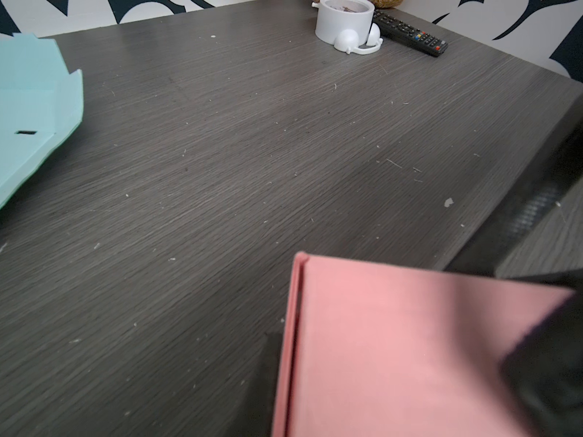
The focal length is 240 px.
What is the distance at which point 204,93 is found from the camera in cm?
28.1

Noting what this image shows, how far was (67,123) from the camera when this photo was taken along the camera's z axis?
179mm

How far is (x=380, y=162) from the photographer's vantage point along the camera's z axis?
23.7 centimetres

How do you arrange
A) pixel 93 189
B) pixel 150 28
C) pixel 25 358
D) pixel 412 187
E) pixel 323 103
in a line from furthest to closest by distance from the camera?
pixel 150 28, pixel 323 103, pixel 412 187, pixel 93 189, pixel 25 358

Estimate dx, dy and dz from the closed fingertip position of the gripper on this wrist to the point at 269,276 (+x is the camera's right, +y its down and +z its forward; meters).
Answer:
(-0.014, -0.011, 0.068)

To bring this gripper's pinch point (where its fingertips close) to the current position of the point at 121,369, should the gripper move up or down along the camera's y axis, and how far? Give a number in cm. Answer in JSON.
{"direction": "down", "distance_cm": 2.7}

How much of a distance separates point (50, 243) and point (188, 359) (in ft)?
0.41

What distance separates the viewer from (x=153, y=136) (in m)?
0.23

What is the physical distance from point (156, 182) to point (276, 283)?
0.13 metres

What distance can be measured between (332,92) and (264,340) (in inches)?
10.86

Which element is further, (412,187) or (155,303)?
(412,187)

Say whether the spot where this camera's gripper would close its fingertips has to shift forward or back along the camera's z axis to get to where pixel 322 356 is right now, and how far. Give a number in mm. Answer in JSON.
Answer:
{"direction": "back", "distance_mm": 51}

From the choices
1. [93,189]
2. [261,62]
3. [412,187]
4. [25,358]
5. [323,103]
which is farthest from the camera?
[261,62]

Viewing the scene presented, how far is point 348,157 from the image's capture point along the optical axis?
9.36 inches

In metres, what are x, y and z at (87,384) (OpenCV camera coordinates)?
(-0.103, 0.078, 0.125)

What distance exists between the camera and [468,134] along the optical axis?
0.909 ft

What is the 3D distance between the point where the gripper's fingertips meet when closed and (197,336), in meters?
0.07

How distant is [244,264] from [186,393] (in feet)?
0.23

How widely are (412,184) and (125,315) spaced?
237 mm

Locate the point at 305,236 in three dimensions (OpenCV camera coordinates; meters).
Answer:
(0.011, 0.013, 0.184)

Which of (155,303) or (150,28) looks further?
(150,28)

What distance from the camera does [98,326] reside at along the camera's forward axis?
0.460 feet

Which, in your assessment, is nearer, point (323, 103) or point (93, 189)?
point (93, 189)

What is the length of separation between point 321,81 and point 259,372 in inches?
12.29

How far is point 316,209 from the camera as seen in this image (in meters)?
0.20

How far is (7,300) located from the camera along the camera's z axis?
143 mm

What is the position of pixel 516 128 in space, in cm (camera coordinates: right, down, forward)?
(27.0, -10.2, 29.2)
